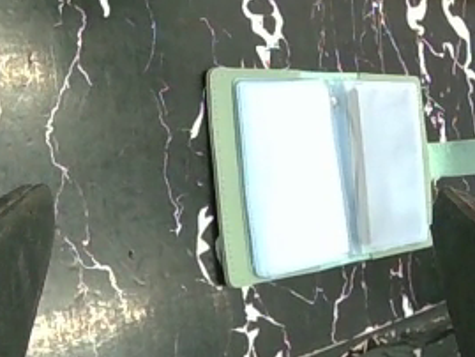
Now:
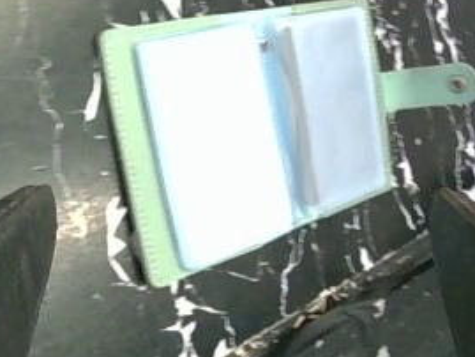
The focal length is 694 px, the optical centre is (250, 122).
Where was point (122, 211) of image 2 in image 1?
[210, 218]
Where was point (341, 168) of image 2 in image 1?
[391, 217]
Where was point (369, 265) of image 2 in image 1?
[410, 313]
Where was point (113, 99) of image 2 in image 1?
[214, 124]
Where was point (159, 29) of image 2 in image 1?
[254, 73]
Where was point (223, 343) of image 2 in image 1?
[280, 354]
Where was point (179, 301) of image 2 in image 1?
[248, 306]
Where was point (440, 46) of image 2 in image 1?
out of view
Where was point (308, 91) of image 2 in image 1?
[367, 144]
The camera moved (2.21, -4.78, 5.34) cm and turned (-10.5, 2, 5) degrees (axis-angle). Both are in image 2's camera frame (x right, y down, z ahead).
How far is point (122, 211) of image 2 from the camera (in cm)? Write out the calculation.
Same point in image 1: (210, 218)
Lens distortion: small
Without the rotation = (210, 218) rotated by (10.5, -2, -5) degrees = (189, 95)
Parallax in y = 95 - 211 = -116 px
Pixels from centre = 95 - 122 = -27 px
Depth = (focal length * move down - pixels from centre * move ahead) / parallax = (694 * (-4.78) - (-27) * 5.34) / (-116) = (-3317.32 - (-144.18)) / (-116) = -3173.14 / (-116) = 27.4 cm
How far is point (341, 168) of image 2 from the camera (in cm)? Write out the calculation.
Same point in image 1: (391, 217)
Lens distortion: small
Without the rotation = (391, 217) rotated by (10.5, -2, -5) degrees = (367, 78)
Parallax in y = 78 - 168 = -90 px
Pixels from centre = 78 - 122 = -44 px
Depth = (focal length * move down - pixels from centre * move ahead) / parallax = (694 * (-4.78) - (-44) * 5.34) / (-90) = (-3317.32 - (-234.96)) / (-90) = -3082.36 / (-90) = 34.2 cm
